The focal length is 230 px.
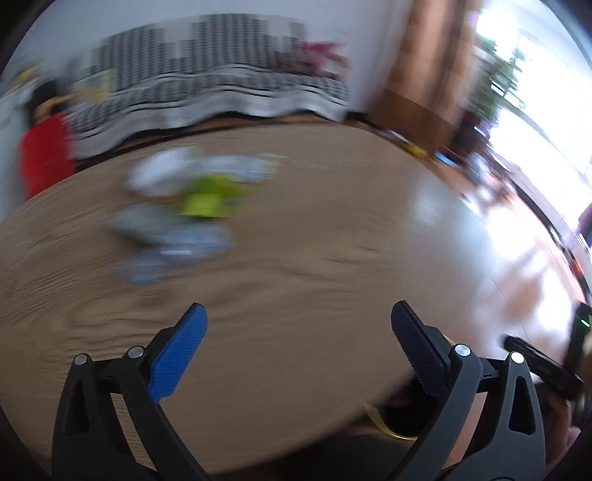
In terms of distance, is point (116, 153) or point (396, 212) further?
point (116, 153)

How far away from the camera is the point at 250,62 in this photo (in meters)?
1.117

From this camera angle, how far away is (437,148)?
165.7cm

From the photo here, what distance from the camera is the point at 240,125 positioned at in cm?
94.2

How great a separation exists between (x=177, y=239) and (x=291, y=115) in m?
0.998

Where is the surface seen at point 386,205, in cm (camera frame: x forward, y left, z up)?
(37.4, -15.6, 5.9)

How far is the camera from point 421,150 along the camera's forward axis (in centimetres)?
170.7

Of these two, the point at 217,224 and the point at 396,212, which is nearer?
the point at 217,224

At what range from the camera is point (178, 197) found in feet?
1.038

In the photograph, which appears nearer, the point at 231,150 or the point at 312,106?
the point at 231,150

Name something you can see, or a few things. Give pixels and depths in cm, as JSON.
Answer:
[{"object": "table", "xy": [296, 259], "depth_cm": 27.4}]

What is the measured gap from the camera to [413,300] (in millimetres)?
255

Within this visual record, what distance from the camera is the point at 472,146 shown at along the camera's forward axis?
167.6 centimetres

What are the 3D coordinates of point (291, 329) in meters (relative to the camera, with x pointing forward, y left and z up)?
(0.216, 0.005, -0.090)

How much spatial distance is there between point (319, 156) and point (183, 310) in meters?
0.388

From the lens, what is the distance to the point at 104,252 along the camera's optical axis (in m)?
0.232

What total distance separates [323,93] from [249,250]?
1.074 meters

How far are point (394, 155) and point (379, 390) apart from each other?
540mm
